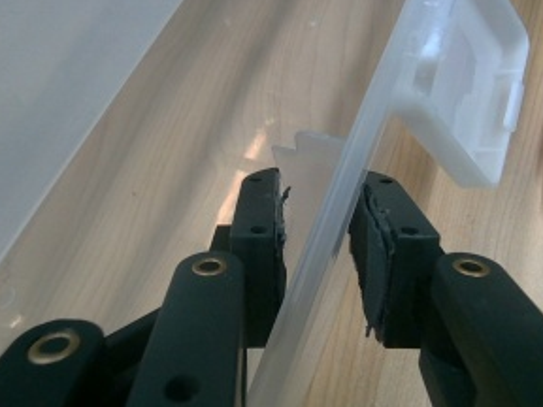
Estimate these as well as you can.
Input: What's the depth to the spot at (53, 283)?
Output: Close to 196mm.
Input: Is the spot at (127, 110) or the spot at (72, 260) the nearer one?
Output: It looks like the spot at (72, 260) is nearer.
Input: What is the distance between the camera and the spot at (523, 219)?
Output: Around 171mm.
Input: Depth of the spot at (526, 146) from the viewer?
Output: Roughly 186mm.
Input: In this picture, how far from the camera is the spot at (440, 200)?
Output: Its depth is about 182mm.
